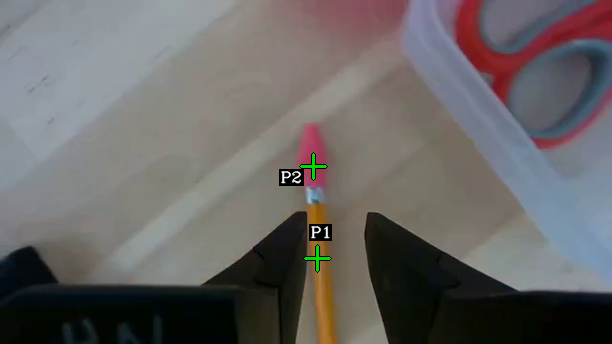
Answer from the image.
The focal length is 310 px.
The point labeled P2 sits 0.028 m from the gripper's fingertips.
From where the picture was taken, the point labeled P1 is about 0.127 m away.
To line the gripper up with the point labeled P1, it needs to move 0.006 m to the left.
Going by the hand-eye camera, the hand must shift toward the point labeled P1 down.
